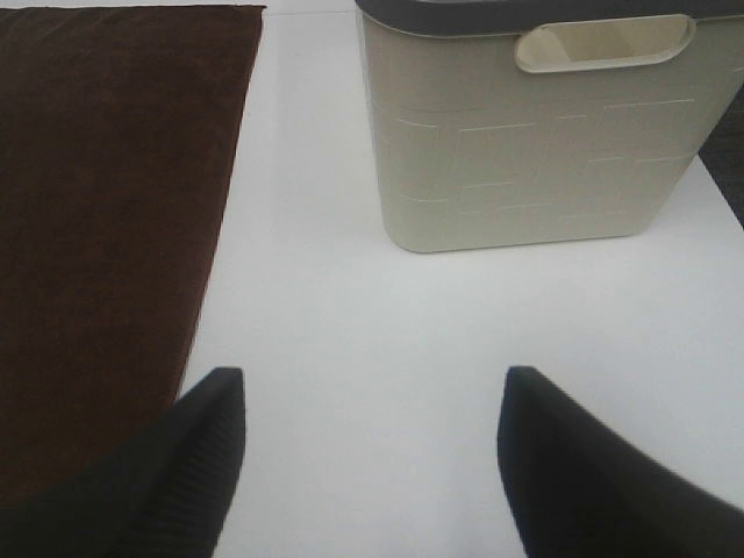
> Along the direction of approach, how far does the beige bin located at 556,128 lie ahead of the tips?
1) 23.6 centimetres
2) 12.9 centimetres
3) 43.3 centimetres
1) 23.6 centimetres
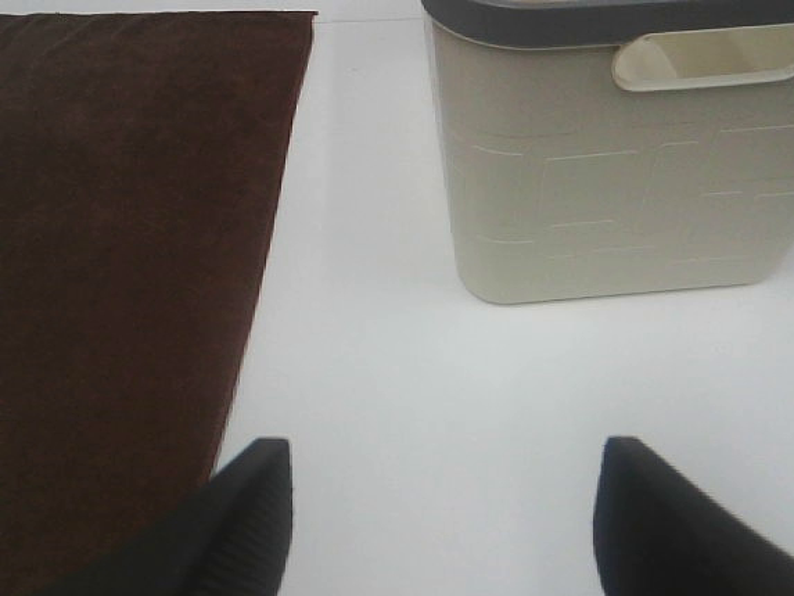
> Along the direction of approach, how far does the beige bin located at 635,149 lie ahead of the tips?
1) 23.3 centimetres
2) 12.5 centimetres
1) 23.3 centimetres
